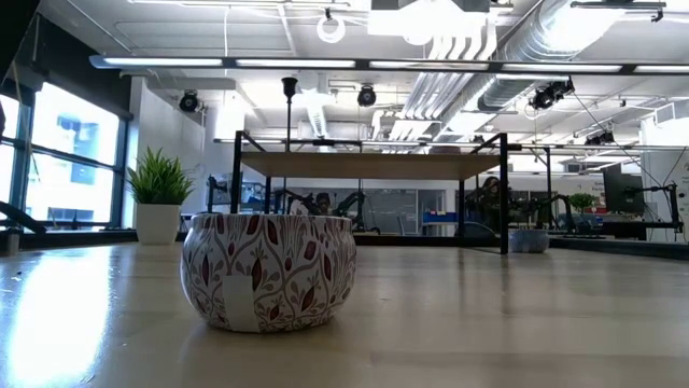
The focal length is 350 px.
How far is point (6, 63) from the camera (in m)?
0.386
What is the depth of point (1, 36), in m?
0.372
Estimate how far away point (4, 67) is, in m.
0.385
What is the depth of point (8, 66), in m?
0.388
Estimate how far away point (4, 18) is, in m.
0.369
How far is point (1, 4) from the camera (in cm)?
36.3
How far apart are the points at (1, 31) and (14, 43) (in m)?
0.016
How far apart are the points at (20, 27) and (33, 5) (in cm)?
2.8
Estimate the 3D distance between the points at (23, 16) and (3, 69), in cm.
6.1
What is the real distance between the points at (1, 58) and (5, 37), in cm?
2.3
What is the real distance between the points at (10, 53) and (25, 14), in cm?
4.6
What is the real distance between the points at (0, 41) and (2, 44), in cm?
0.4
